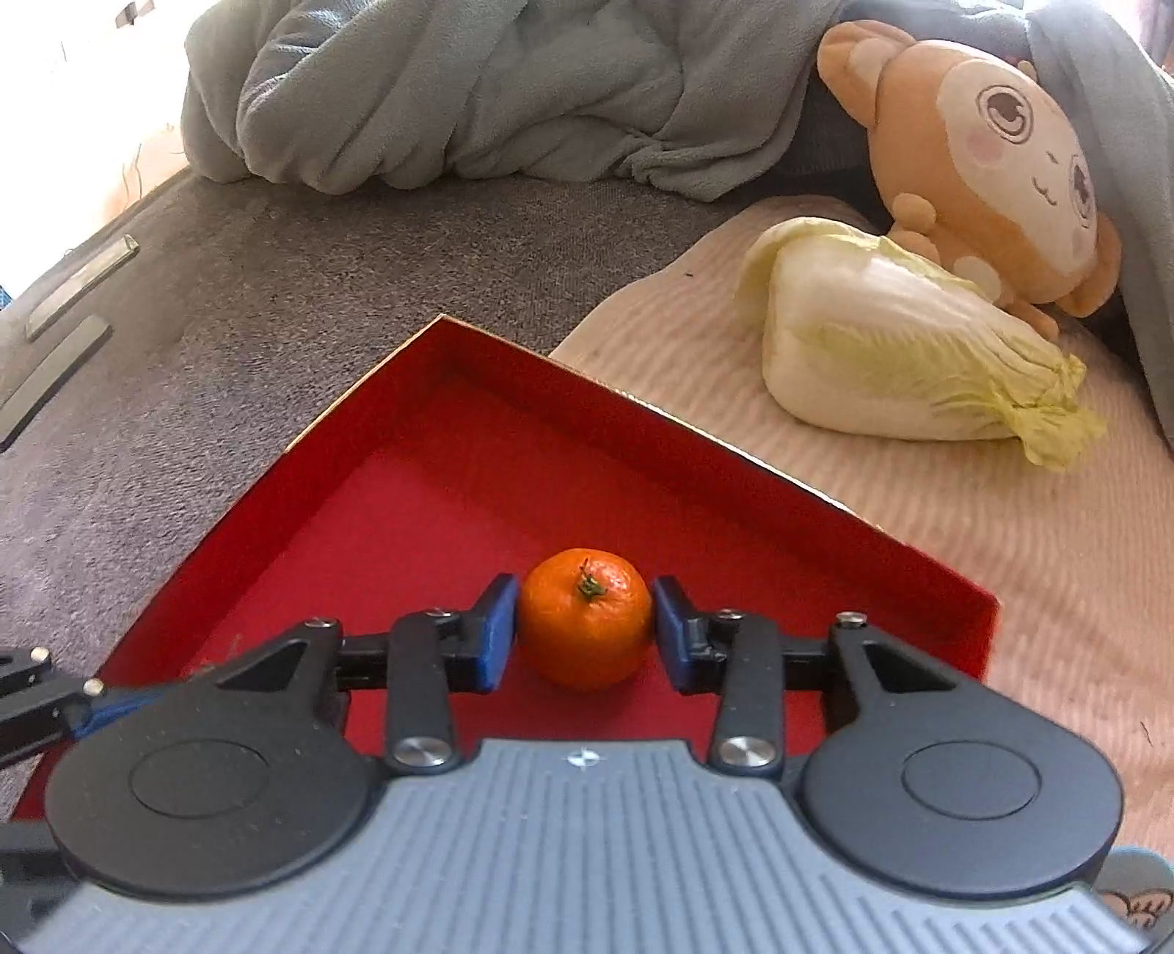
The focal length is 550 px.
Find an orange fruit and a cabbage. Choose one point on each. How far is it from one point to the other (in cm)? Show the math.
Orange fruit: at (585, 604), depth ≈ 12.4 cm
Cabbage: at (878, 343), depth ≈ 18.3 cm
Difference in the image plane ≈ 13.5 cm
Depth difference = 18.3 − 12.4 = 5.9 cm
Distance = √(difference in the image plane² + depth difference²) = √(13.5² + 5.9²) = 14.7 cm
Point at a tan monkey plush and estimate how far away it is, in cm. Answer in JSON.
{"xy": [980, 170], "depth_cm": 19.5}
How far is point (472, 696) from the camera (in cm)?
16.1
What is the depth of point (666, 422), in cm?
18.4
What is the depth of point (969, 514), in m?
0.188
